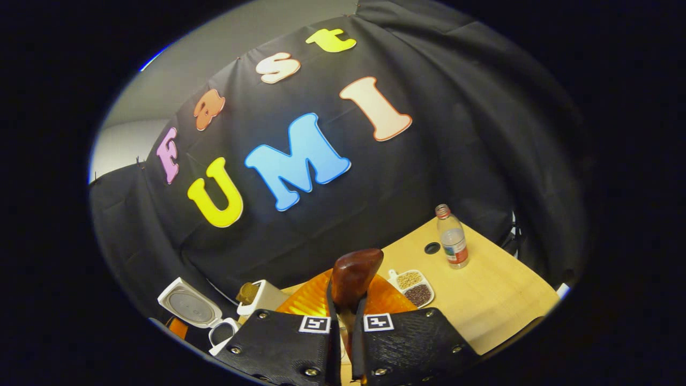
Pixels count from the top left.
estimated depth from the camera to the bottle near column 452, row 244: 30.2 cm
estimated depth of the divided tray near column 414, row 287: 35.8 cm
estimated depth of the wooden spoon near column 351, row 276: 8.3 cm
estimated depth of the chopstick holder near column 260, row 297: 43.0 cm
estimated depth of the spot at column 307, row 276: 71.5 cm
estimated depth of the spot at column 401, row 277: 41.8 cm
